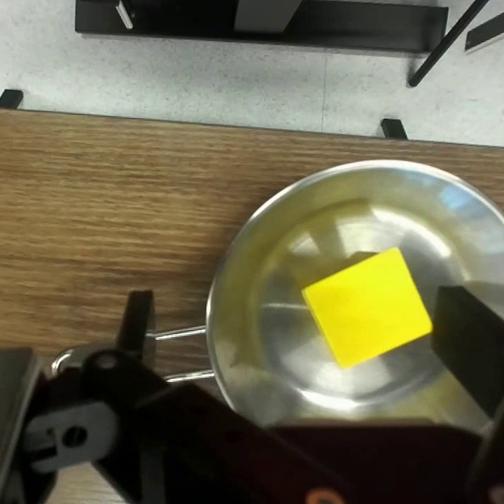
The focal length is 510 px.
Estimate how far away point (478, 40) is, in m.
0.388
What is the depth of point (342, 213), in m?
0.226
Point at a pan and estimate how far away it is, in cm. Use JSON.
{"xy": [484, 234], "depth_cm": 22.0}
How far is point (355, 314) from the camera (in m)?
0.212
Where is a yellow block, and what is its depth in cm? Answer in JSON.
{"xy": [367, 306], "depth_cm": 21.1}
